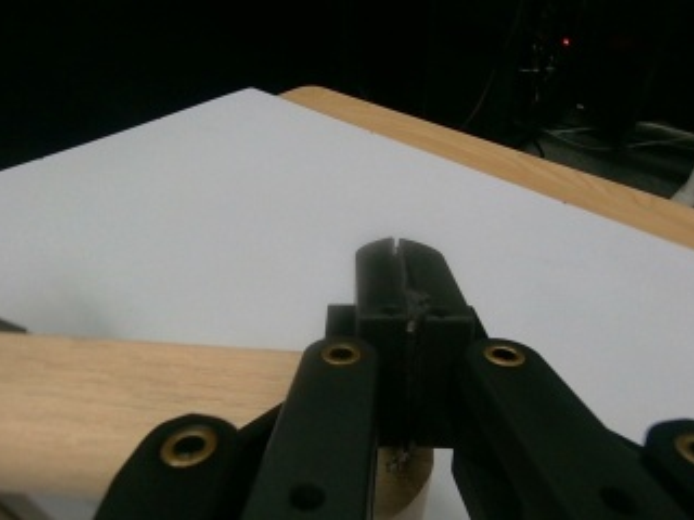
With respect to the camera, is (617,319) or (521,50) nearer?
(617,319)

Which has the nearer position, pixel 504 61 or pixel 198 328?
pixel 198 328

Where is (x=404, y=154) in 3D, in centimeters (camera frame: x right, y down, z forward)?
(5.3, -9.7, 43.6)

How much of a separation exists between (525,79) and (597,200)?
1.392 m

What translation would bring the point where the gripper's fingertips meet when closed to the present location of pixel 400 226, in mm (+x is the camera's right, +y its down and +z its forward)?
(30, -31, 234)

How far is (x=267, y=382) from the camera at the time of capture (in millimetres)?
88

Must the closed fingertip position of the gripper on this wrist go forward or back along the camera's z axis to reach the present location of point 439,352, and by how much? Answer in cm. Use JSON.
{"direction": "back", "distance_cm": 3.6}

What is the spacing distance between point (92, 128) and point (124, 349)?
3.149ft

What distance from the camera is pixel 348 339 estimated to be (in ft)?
0.243

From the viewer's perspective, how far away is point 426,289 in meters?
0.085

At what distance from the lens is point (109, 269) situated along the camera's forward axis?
1.037 feet

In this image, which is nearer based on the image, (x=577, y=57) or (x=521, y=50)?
(x=521, y=50)

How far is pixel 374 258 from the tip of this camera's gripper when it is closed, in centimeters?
1.7

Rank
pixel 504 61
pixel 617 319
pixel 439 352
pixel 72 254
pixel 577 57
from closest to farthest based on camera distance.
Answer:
pixel 439 352, pixel 617 319, pixel 72 254, pixel 504 61, pixel 577 57

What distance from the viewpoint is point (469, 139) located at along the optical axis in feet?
1.645

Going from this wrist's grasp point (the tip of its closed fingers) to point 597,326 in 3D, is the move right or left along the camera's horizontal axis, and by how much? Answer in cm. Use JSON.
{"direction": "right", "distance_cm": 13.3}

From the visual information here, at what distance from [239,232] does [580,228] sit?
247 millimetres

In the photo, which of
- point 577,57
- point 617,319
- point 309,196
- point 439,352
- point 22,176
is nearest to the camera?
point 439,352

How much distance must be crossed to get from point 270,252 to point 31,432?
24.1 centimetres

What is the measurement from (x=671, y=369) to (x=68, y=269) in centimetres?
36.7

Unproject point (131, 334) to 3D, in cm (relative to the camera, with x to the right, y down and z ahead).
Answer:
(-12.4, 4.3, 27.1)

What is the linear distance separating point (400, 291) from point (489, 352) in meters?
0.020

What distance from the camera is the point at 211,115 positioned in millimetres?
520

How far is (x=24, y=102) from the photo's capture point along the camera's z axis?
2.671 feet

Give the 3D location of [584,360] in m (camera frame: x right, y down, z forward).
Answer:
(0.126, 0.053, 0.248)

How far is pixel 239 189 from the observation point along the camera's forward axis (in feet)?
1.295

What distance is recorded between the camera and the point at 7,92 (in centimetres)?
78.9
